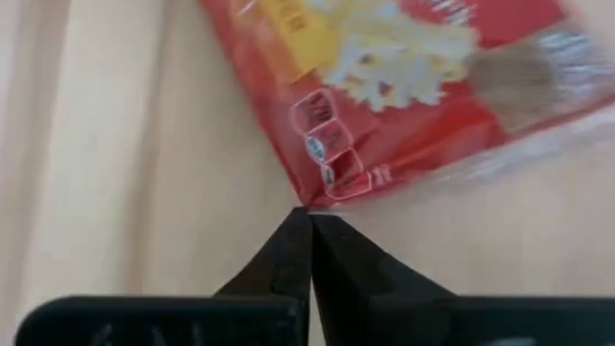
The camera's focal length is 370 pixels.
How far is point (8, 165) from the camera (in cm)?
14.3
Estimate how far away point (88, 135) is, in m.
0.140
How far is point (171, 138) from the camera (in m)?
0.136
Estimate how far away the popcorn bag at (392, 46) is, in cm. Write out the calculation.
Physical span ≈ 8.6 cm
Edge pixels: (242, 84), (559, 5)
Span in pixels = √((559 - 242)² + (84 - 5)²) = 327 px
Distance from the camera = focal length × physical span / span in pixels = 370 × 8.6 / 327 = 9.7 cm
